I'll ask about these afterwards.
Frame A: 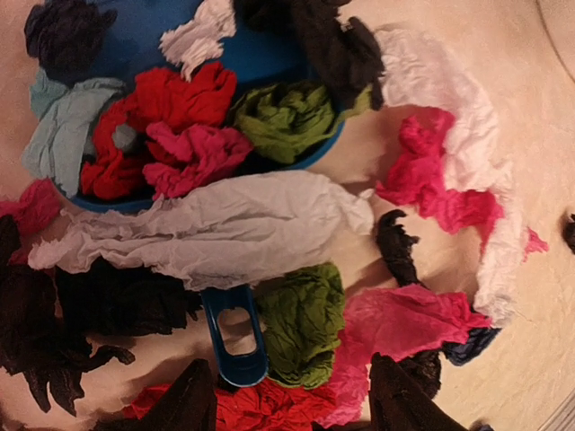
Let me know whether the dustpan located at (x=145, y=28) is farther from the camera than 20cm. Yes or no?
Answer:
no
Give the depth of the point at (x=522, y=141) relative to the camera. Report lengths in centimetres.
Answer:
15.8cm
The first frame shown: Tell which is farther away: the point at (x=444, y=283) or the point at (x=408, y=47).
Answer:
the point at (x=444, y=283)
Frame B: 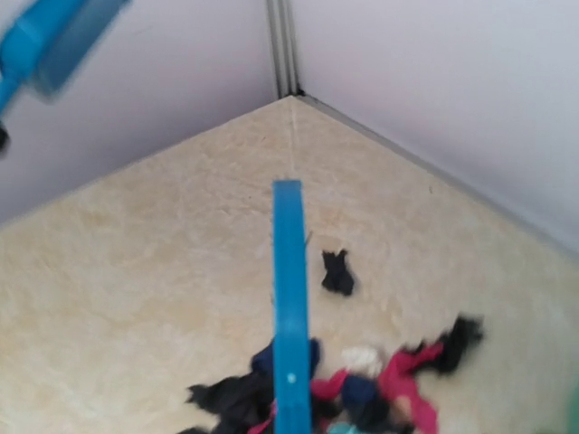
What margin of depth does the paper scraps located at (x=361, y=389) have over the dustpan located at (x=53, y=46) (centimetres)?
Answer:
13.4cm
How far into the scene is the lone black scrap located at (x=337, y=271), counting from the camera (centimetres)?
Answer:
47.7cm
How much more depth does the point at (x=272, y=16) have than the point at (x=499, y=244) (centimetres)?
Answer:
26.4cm
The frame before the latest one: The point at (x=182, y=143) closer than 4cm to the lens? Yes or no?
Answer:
no
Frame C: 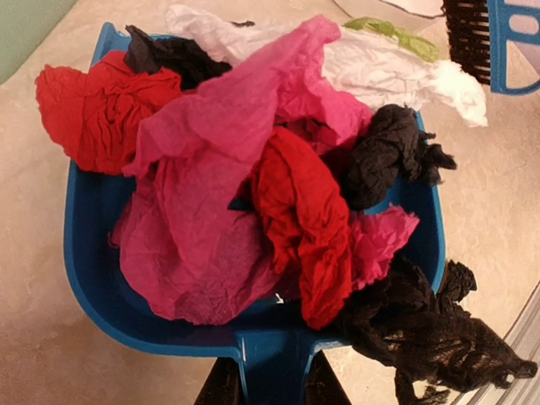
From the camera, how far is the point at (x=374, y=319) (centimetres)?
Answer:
7.5cm
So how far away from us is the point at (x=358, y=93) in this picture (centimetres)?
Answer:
8.7cm
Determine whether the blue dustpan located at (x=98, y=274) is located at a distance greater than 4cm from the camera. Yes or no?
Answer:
yes
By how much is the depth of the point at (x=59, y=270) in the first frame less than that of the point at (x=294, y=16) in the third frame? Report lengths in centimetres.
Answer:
15.7cm
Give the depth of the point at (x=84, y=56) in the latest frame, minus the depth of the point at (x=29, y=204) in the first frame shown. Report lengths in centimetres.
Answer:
10.2cm
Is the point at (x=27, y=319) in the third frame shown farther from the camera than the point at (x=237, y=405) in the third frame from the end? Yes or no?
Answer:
yes
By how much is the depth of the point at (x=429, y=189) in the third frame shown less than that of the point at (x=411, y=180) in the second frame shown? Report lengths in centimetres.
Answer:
50.7cm
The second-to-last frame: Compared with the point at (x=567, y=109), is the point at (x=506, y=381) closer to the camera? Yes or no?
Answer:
yes
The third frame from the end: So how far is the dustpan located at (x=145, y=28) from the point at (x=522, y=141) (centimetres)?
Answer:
21.7cm
